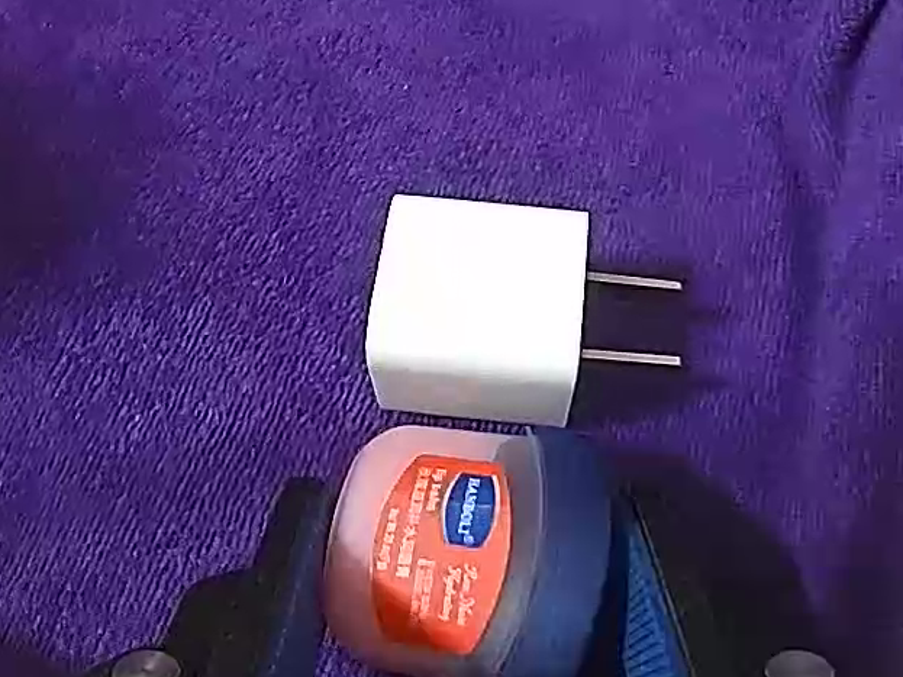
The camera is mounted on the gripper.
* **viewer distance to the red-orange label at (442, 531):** 4.2 inches
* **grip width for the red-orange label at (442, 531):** 0.6 inches
